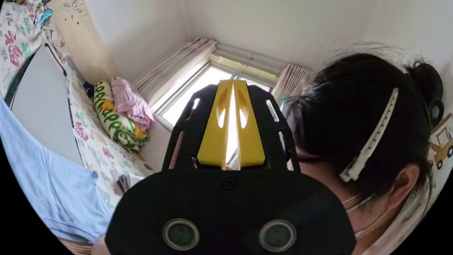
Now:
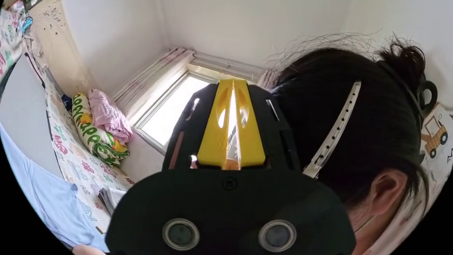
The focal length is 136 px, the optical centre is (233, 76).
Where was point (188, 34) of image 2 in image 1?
[211, 25]
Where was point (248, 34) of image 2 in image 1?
[272, 27]
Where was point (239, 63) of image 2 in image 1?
[261, 56]
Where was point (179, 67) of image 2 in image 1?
[201, 57]
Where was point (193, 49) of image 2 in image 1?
[216, 39]
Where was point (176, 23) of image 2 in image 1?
[199, 14]
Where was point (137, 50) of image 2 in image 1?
[159, 40]
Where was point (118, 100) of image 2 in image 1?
[141, 87]
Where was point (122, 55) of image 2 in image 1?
[145, 44]
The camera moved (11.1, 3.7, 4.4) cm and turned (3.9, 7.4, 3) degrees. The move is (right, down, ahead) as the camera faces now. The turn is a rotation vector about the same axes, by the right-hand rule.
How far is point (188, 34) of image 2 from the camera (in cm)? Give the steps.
Same point in image 1: (211, 25)
Lens distortion: small
With the camera's turn undone = (211, 25) rotated by (-3.9, -7.4, -3) degrees = (191, 36)
Parallax in x = 191 - 188 = 3 px, too small to triangulate
Depth by eye: about 395.4 cm
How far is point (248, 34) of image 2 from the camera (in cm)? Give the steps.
Same point in image 1: (272, 27)
Lens distortion: small
With the camera's turn undone = (272, 27) rotated by (-3.9, -7.4, -3) degrees = (251, 37)
Parallax in x = 251 - 248 = 3 px, too small to triangulate
Depth by eye: about 323.7 cm
